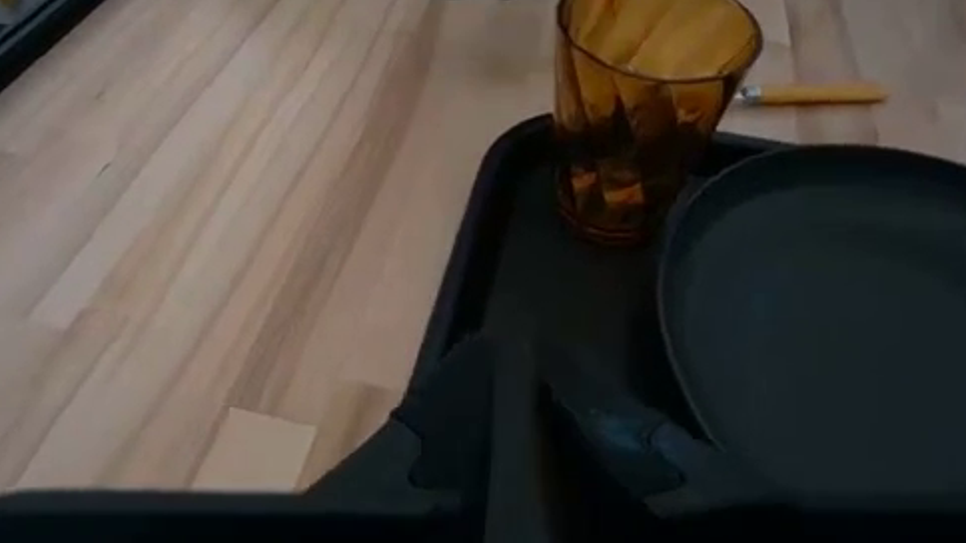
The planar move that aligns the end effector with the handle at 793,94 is 213 millimetres right and 14 millimetres up.
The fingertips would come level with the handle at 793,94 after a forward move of 346 millimetres.
